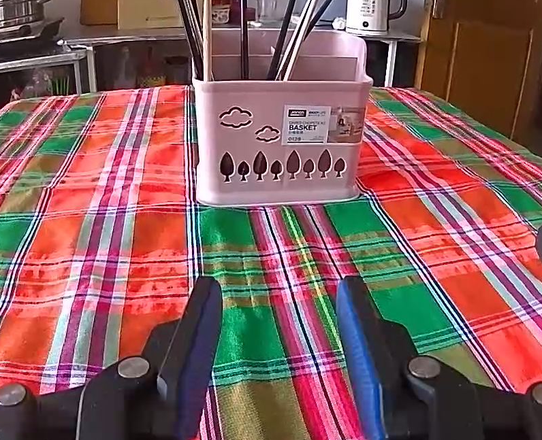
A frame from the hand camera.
Give an estimate of the distance between the point at (236, 45) and the point at (225, 411). (Unit: centimeters) Just the number. 31.7
The point at (10, 266) is it farther from camera than the point at (535, 404)? yes
Is the point at (513, 61) set back farther from the camera than the point at (505, 145)? yes
